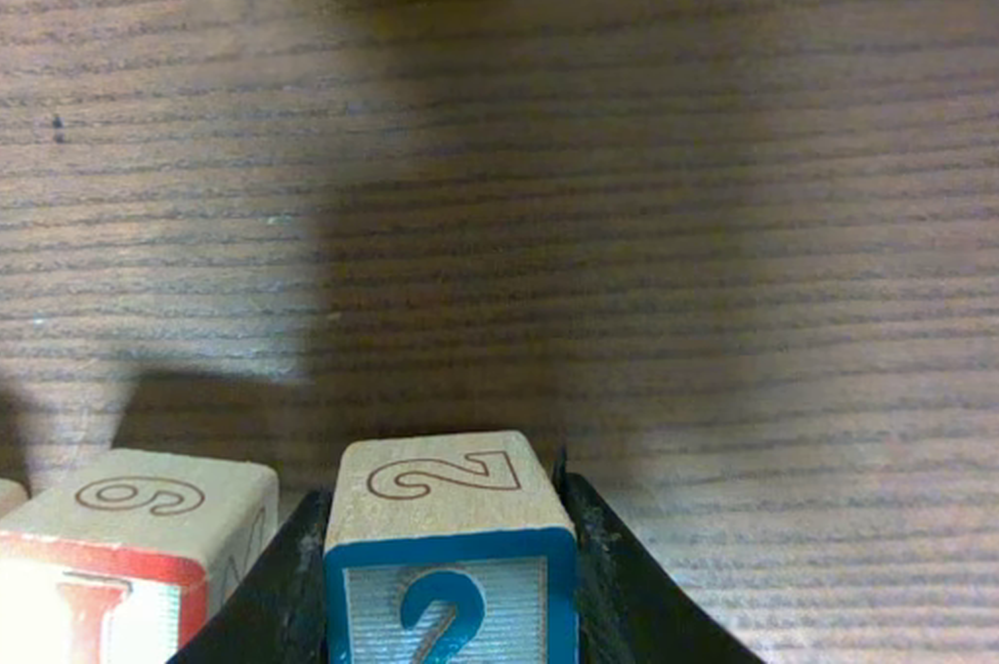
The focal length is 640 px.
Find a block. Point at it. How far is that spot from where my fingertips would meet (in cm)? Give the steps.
Where the fingertips would meet: pixel (432, 542), depth ~ 9.5 cm
Block: pixel (450, 577), depth ~ 7.4 cm
Forward = object depth - fingertip depth = 7.4 - 9.5 = -2.1 cm
Right of the fingertips ~ 0.2 cm
Down from the fingertips ~ -0.4 cm
Straight-line distance = sqrt(forward**2 + right**2 + down**2) = sqrt((-2.1)**2 + 0.2**2 + (-0.4)**2) = 2.1 cm
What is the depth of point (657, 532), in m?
0.105
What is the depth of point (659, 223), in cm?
9.8
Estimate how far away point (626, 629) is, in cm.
6.1
